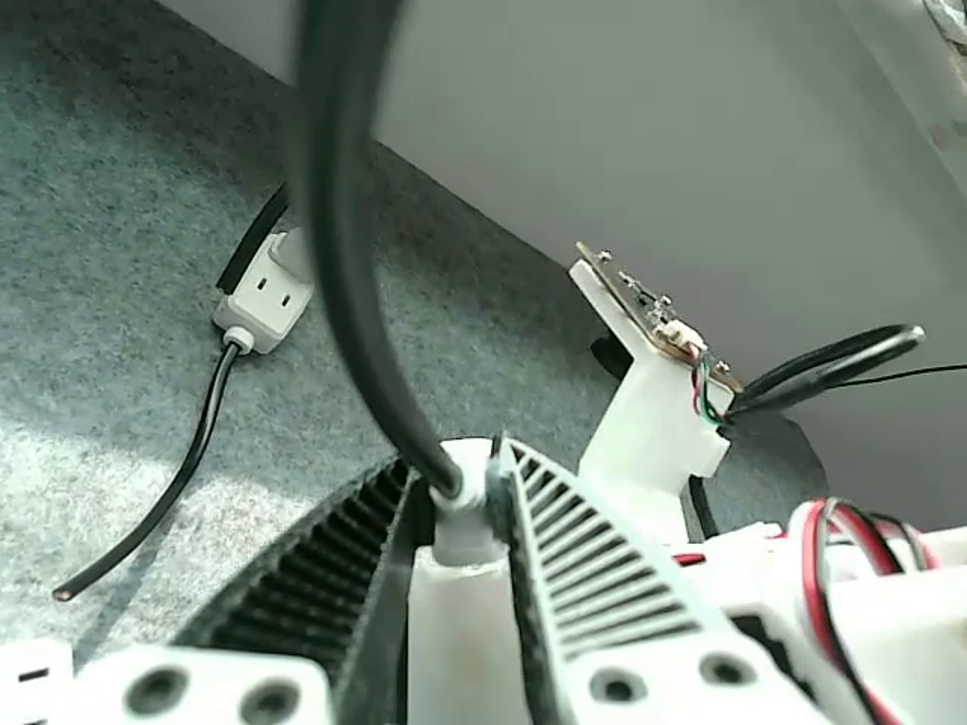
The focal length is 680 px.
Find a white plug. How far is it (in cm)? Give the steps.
Pixel: (269, 298)
Endpoints: (246, 270), (303, 311)
Size in the image = sqrt((303 - 246)^2 + (311 - 270)^2) = 70 px
Actual size ≈ 2.9 cm
Depth = focal length * actual size / size in the image = 680 * 2.9 / 70 = 28.2 cm
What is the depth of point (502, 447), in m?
0.134
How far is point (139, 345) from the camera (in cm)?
26.6
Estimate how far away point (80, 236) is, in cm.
27.2
